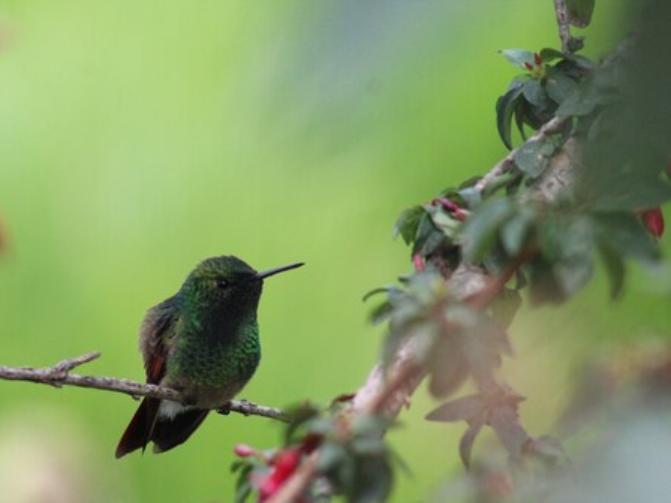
[request] Which is the closer of the two, the reddish branch near (x=399, y=370) or the out-of-focus leaf cluster near (x=538, y=90)?
[reply] The reddish branch
[request] Can I get the width of the out-of-focus leaf cluster near (x=538, y=90)? Measure in mm.
[reply] 30 mm
